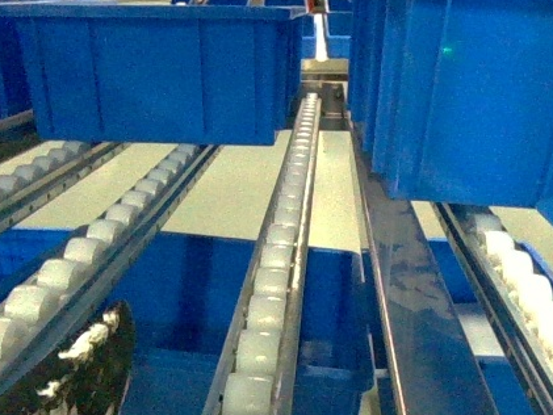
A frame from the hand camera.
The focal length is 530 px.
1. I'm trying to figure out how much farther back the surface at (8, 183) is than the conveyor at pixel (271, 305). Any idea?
21.6cm
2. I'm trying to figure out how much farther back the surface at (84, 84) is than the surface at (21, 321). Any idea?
33.7cm
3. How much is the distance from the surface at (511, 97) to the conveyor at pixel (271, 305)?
23.0cm
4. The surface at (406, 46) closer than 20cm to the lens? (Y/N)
N
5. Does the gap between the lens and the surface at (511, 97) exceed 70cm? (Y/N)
N
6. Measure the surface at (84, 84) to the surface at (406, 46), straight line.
43.9cm
